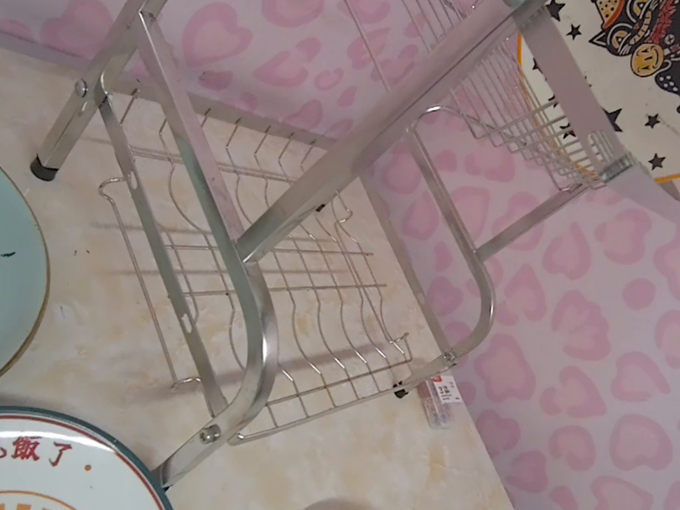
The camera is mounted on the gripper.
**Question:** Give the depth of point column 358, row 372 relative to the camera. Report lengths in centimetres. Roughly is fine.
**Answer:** 58 centimetres

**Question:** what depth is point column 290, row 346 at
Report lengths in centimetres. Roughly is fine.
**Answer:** 53 centimetres

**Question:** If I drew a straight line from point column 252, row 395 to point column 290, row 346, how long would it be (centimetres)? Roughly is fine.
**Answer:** 23 centimetres

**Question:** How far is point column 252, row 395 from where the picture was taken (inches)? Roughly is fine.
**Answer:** 12 inches

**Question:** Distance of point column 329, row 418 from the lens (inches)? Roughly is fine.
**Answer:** 20 inches

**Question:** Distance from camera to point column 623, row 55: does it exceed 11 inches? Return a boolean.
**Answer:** true

